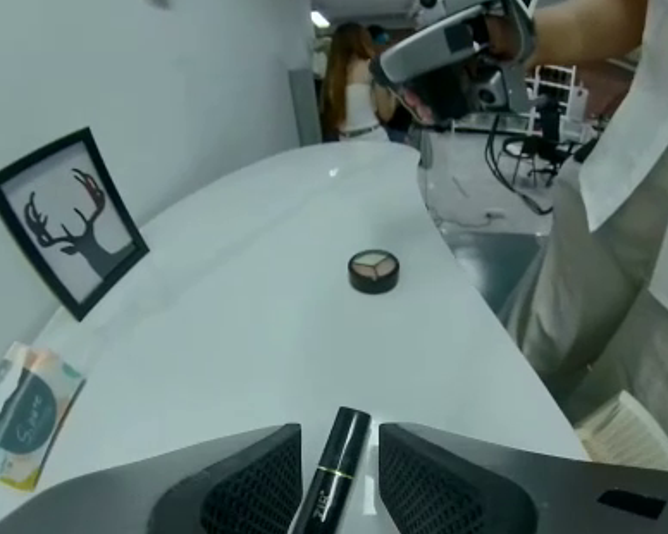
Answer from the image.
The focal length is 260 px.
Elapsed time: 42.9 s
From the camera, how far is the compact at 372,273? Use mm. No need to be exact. 236 mm
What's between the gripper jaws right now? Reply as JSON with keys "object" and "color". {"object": "cosmetic tube", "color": "black"}
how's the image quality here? Well lit, slightly soft, wide-angle distortion
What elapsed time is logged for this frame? 42.9 s
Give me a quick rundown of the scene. A wrist or gripper camera looks along a glossy white table beside a pale wall, with a black tube between the gripper jaws and a round black compact further along. A framed deer picture and a colourful packet are on the left. On the right someone in light trousers is near another gripper-like device, and there are people and chairs in the background.
